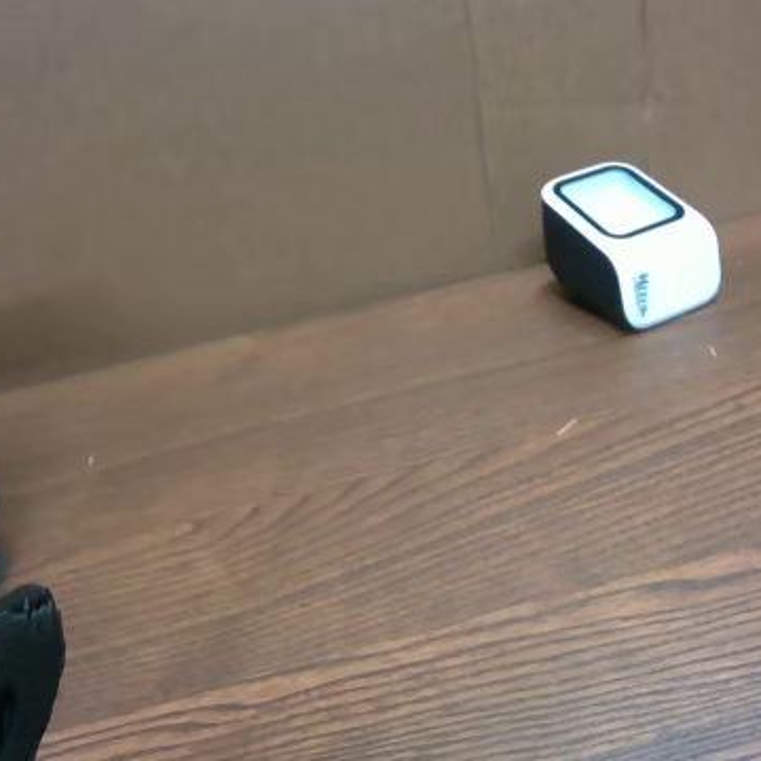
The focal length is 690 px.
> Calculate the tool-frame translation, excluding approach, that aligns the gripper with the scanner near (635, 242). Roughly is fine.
0.15 m to the right / 0.05 m down.
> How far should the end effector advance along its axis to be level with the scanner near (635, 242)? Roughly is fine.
0.40 m.
